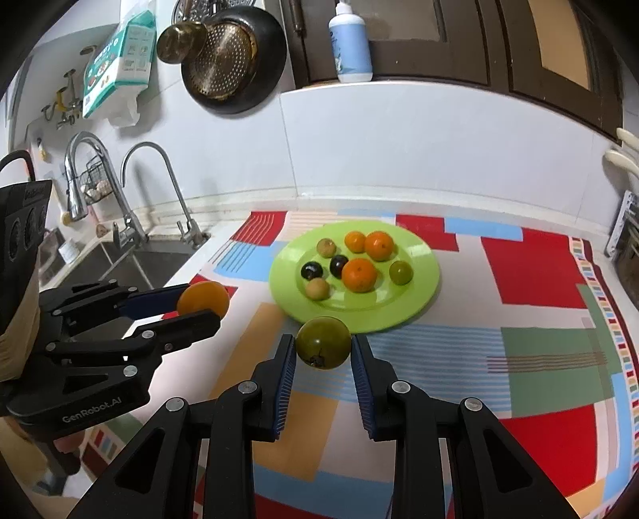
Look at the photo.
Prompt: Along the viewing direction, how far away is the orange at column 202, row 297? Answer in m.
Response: 0.137

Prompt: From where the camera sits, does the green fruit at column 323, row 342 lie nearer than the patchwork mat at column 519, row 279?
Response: yes

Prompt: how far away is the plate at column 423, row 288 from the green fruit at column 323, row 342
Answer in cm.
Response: 19.5

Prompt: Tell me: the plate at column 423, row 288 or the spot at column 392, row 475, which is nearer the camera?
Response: spot at column 392, row 475

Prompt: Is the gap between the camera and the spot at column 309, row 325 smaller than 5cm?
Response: no

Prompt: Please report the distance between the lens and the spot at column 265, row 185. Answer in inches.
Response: 18.1

